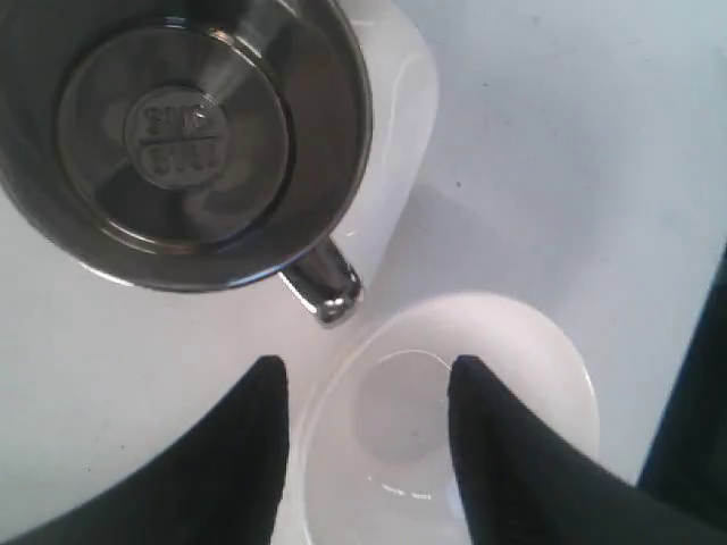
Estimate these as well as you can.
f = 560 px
how far away is the white bowl @ (400, 414) from the surface at (340, 218)
[inches] A rough figure will do.
Answer:
approx 5 inches
does the camera sit more than 22 inches from the surface at (621, 435)
(Y/N)
Answer:
N
What depth does the camera see the white bowl @ (400, 414) at? [inches] A rough figure will do.
Answer:
Roughly 9 inches.
How far does the surface at (412, 426) lie from the point of view of this shot? [inches] A rough figure will do.
Answer:
Depth: 10 inches.
the camera and the surface at (340, 218) more than 4 inches apart? (Y/N)
Answer:
Y
